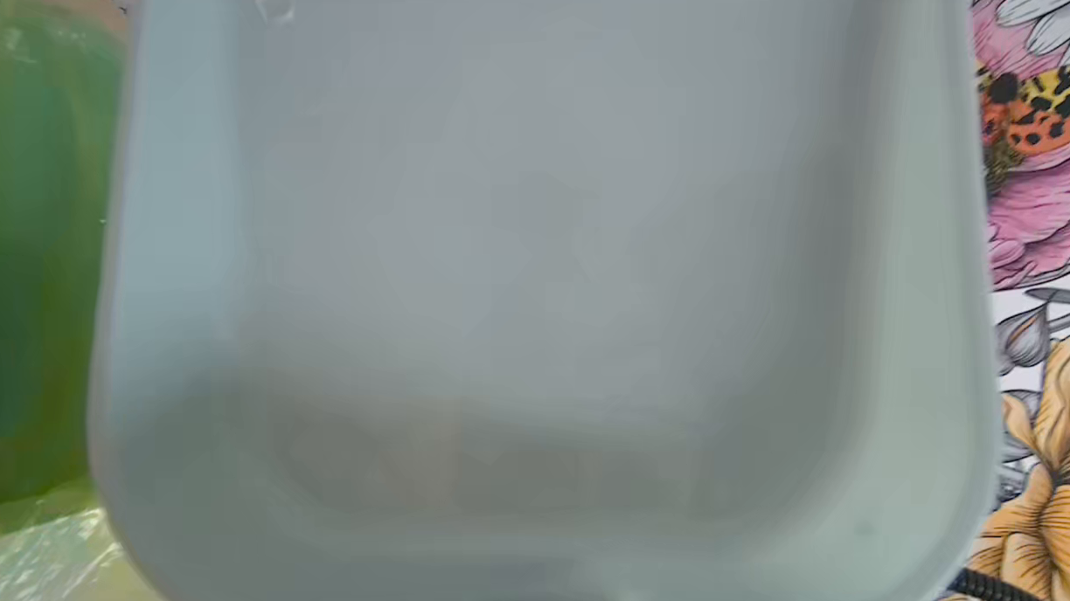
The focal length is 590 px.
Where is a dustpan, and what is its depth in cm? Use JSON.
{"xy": [676, 104], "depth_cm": 9.6}
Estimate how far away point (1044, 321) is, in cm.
58.2
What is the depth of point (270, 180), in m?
0.094
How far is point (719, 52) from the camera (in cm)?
9.6
